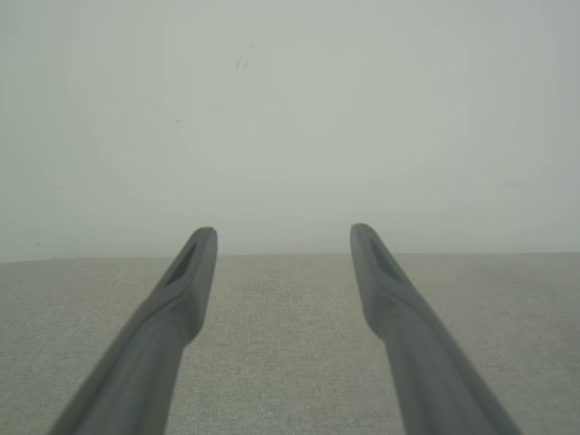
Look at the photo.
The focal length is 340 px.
How far does the spot at pixel [18, 94] lie from the point of view of this shot, in mm?
540

Quick one: depth of the spot at pixel [307, 393], in mm?
266

How far does the camera sit from the spot at pixel [136, 274], in mm?
431

